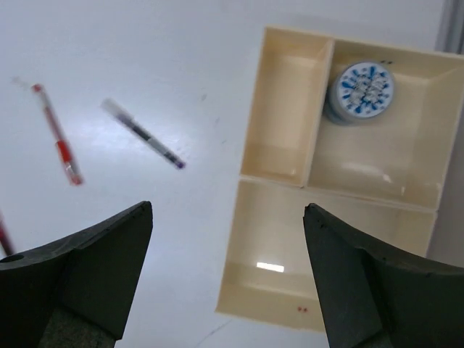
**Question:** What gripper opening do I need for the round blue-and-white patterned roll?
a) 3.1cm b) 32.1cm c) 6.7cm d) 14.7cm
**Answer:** c) 6.7cm

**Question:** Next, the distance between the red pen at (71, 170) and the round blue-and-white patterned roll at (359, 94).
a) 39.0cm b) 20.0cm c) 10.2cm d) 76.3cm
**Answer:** a) 39.0cm

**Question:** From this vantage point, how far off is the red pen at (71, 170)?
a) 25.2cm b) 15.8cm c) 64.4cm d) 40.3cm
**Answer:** d) 40.3cm

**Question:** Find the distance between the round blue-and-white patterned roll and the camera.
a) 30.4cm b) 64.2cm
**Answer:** a) 30.4cm

